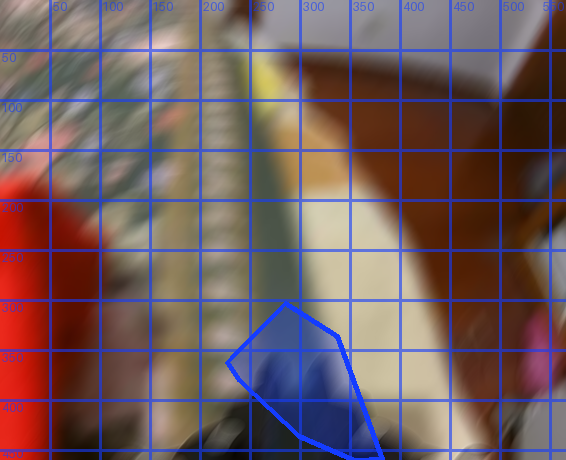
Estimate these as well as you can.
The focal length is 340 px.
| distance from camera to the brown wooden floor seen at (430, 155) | 117.0cm |
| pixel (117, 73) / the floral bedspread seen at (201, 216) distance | 18.9cm |
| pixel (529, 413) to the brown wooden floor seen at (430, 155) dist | 93.2cm |
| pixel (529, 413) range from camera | 52.6cm |
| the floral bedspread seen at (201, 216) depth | 16.0cm |
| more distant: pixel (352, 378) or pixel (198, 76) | pixel (198, 76) |
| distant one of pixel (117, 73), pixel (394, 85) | pixel (394, 85) |
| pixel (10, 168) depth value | 17.1cm |
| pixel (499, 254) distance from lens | 92.8cm |
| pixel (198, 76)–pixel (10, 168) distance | 15.4cm |
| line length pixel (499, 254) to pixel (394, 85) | 92.4cm |
